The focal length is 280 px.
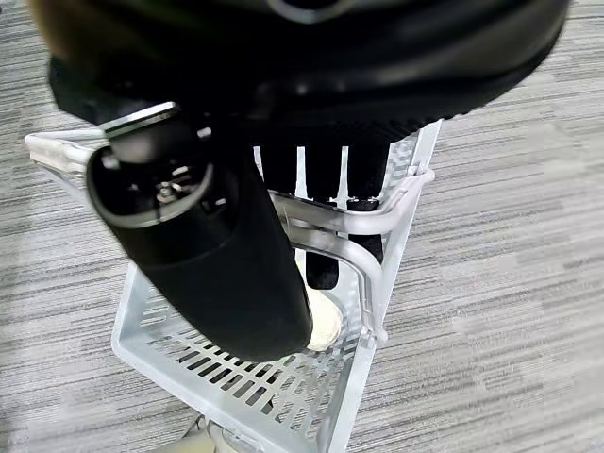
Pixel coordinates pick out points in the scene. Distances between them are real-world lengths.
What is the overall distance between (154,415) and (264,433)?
1.441ft

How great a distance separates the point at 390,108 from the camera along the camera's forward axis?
0.183 ft

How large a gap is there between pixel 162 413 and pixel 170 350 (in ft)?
1.24

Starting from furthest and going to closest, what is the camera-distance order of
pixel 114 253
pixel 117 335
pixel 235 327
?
pixel 114 253 → pixel 117 335 → pixel 235 327

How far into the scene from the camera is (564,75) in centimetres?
86.7

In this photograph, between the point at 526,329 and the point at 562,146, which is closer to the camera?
the point at 526,329

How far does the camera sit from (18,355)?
59.1cm

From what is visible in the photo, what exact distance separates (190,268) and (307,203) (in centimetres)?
5.2

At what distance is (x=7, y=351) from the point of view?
1.944 ft

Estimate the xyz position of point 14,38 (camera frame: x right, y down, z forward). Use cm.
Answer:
(-96.6, -66.4, 92.3)

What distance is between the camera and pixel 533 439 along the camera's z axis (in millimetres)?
533

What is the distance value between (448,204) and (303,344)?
2.382 feet

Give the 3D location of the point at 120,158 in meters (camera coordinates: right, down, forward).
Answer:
(-0.034, -0.014, 0.053)

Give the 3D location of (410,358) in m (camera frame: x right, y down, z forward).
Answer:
(0.223, 0.252, 0.587)

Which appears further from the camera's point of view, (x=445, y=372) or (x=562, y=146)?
(x=562, y=146)

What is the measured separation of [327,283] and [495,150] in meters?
0.86

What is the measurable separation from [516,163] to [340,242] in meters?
0.87

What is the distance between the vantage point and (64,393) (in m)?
0.57

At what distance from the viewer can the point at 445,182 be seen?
734 mm

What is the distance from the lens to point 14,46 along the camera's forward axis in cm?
90.8

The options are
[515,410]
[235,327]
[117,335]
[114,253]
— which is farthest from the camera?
[114,253]

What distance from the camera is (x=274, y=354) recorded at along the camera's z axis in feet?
0.29

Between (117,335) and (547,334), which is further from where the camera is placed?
(547,334)
